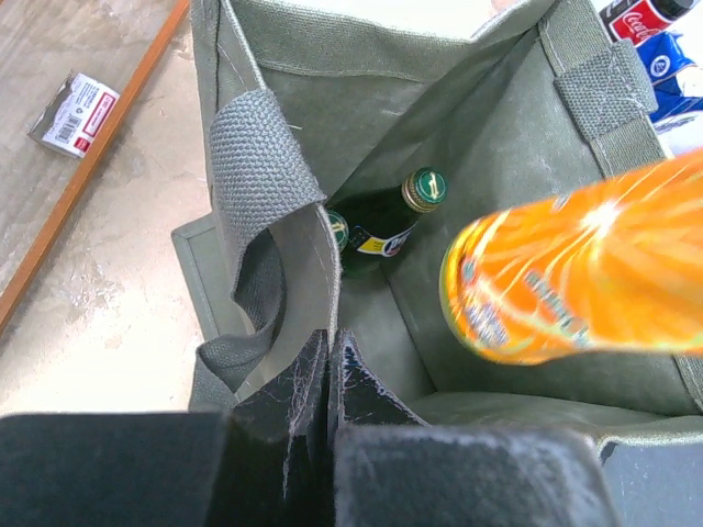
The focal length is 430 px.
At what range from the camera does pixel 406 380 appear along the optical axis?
0.45 meters

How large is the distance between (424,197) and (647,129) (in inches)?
4.82

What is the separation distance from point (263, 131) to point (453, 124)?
0.20 m

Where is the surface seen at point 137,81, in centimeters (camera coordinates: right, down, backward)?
(-19.7, -16.7, -38.0)

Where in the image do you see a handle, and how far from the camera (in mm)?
(258, 165), 128 mm

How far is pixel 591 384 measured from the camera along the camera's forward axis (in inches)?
10.27

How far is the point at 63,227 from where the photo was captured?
13.70 inches

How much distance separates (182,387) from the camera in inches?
14.32

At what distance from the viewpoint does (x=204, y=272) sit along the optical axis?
0.39 m

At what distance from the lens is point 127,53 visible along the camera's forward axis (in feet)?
1.32

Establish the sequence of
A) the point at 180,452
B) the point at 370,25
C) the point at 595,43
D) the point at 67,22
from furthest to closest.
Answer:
the point at 67,22 → the point at 595,43 → the point at 370,25 → the point at 180,452

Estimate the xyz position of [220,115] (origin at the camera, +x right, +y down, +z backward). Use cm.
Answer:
(-4.2, -4.7, -13.2)

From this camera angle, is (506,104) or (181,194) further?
(181,194)

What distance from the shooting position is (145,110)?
40.0 cm

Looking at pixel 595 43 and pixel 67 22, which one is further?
pixel 67 22

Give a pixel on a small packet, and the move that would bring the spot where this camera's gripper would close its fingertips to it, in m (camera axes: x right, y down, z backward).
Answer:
[75, 112], offset (-0.230, -0.156, -0.209)

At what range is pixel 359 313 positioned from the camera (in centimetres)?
44.2

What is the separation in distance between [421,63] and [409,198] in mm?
102

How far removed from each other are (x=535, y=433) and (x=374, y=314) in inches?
16.39
